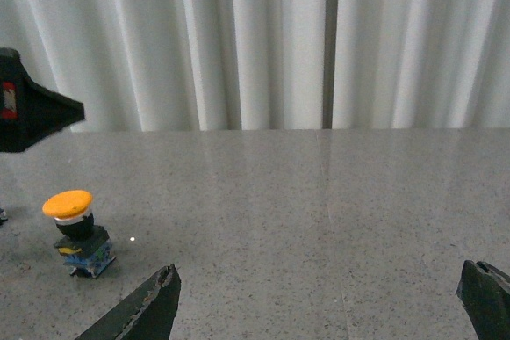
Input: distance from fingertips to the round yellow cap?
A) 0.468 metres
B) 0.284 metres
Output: B
